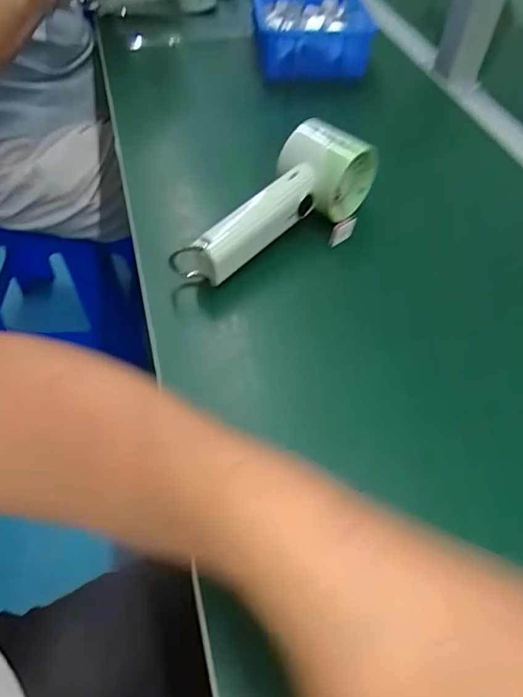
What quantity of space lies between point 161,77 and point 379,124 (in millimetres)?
303

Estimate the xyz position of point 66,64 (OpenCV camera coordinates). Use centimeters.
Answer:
(-28.2, -41.1, 70.8)

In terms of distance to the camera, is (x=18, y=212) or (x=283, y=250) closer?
(x=283, y=250)

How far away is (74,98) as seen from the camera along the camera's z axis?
0.749m

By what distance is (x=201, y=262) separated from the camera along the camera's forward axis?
0.361m

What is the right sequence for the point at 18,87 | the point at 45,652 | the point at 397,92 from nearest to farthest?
1. the point at 45,652
2. the point at 397,92
3. the point at 18,87

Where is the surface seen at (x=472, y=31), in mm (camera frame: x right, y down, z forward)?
(237, -356, 550)

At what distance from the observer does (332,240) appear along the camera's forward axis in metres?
0.407

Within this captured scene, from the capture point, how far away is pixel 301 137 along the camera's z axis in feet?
1.298

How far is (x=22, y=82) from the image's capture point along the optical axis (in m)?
0.682

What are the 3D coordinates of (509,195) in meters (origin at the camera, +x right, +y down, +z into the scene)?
(0.268, -0.166, 0.529)

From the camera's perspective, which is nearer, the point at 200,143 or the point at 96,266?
the point at 200,143

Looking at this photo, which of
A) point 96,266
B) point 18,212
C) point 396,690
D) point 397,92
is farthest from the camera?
point 96,266

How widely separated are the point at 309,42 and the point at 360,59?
0.076 metres

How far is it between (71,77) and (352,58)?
0.420 metres

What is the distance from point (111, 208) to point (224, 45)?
0.969 feet

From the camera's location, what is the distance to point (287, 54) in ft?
1.795

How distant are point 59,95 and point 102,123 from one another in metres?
0.069

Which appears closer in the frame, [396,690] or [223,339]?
[396,690]

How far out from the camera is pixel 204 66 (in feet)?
2.143

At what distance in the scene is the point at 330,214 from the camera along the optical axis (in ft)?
1.380

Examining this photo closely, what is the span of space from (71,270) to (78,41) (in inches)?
18.19

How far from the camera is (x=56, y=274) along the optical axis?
1055 mm
